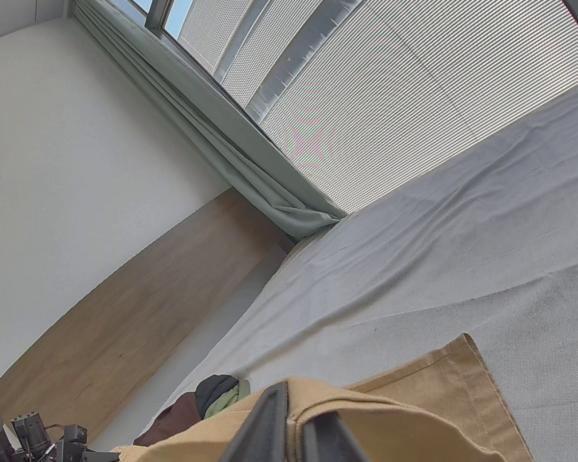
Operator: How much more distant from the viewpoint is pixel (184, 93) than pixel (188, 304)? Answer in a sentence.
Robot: The depth gap between pixel (188, 304) and the farther pixel (184, 93) is 17.4 cm.
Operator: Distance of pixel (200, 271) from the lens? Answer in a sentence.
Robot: Pixel (200, 271) sits 106.0 cm from the camera.
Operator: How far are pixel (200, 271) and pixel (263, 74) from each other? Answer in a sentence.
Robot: The direct distance between pixel (200, 271) and pixel (263, 74) works out to 91.8 cm.
